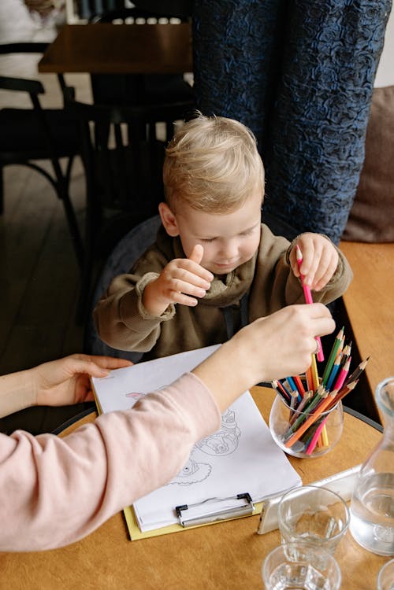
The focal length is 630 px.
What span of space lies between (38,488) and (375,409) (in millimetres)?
843

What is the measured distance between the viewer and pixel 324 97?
58.6 inches

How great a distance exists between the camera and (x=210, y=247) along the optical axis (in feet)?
3.88

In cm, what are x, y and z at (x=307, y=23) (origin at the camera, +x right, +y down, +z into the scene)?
(25, -61, 141)

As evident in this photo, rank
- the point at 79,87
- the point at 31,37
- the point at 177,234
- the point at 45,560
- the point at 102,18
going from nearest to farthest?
the point at 45,560 < the point at 177,234 < the point at 102,18 < the point at 79,87 < the point at 31,37

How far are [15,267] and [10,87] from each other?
876 mm

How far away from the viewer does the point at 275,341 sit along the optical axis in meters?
0.81

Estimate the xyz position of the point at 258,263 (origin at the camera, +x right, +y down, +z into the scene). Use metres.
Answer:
(0.13, -0.07, 1.36)

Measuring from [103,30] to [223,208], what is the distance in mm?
2067

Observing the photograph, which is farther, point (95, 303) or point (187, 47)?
point (187, 47)

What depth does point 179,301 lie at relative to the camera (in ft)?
3.28

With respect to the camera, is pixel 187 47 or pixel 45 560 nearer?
pixel 45 560

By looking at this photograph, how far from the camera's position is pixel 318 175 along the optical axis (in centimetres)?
159

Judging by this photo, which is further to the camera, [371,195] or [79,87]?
[79,87]

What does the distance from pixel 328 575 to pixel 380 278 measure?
1.04 meters

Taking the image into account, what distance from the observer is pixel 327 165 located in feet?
5.16

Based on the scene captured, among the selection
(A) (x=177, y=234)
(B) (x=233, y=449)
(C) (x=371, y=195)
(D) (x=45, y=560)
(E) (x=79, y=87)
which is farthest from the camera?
(E) (x=79, y=87)

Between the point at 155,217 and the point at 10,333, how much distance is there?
4.38 feet

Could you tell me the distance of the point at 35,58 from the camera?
5426 millimetres

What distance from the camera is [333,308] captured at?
165 cm

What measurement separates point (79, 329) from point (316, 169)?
1359mm

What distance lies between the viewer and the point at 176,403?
73 cm

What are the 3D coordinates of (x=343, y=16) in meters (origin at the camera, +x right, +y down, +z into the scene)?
(0.32, -0.61, 1.38)
